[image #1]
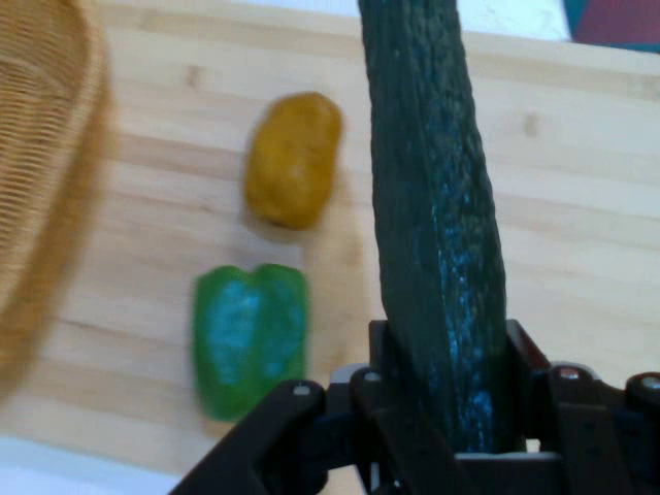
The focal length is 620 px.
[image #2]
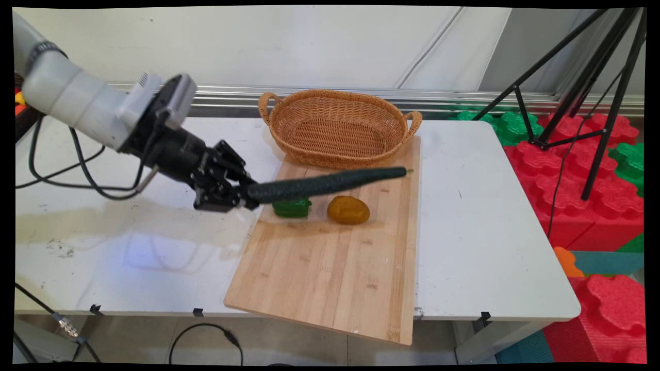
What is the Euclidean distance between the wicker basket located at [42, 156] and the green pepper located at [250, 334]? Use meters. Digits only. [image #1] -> 0.225
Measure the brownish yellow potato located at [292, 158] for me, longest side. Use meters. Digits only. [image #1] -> 0.085
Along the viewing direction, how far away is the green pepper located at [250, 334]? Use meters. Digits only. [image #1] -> 0.320
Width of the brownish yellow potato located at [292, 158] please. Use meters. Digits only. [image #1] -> 0.053
